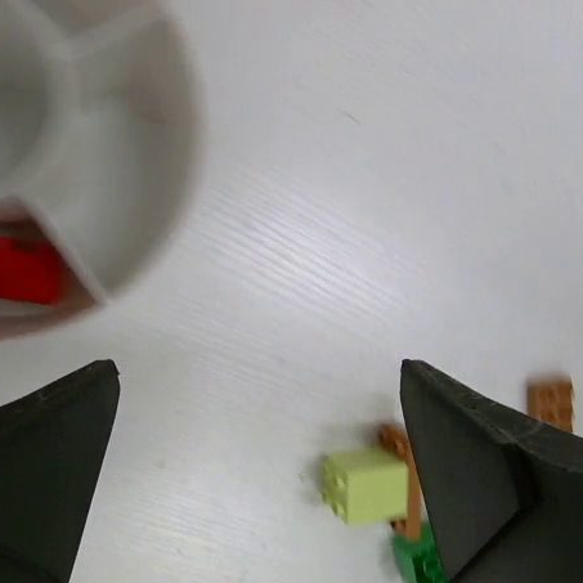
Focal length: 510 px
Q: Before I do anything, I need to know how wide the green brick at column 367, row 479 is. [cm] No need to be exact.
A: The green brick at column 367, row 479: about 5 centimeters.
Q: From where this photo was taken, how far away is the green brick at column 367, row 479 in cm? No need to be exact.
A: Around 28 centimeters.
